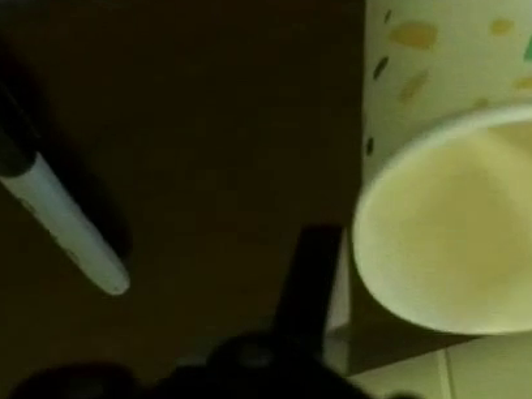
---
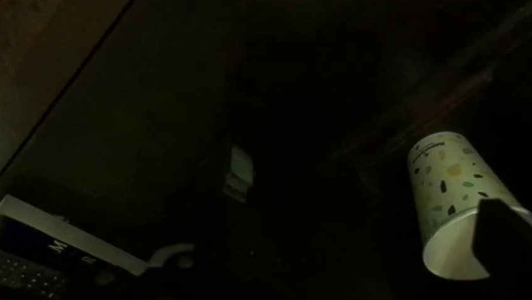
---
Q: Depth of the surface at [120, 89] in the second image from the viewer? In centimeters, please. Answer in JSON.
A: {"answer_cm": 40.4}
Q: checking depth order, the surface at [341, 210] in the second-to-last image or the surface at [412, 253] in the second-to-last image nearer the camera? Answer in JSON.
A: {"answer": "surface at [412, 253] in the second-to-last image"}
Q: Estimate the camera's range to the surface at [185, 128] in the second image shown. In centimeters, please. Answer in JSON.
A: {"answer_cm": 43.4}
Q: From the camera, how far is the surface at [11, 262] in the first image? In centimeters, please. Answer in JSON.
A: {"answer_cm": 41.6}
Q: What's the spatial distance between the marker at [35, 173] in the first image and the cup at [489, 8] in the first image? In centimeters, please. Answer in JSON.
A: {"answer_cm": 18.5}
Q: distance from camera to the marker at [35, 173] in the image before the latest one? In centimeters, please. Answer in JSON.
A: {"answer_cm": 34.6}
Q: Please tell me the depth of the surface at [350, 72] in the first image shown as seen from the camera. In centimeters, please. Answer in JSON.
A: {"answer_cm": 33.0}
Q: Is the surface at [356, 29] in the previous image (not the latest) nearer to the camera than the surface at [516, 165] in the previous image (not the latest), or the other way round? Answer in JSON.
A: {"answer": "surface at [516, 165] in the previous image (not the latest)"}
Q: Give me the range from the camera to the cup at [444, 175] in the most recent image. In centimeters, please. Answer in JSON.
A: {"answer_cm": 38.0}
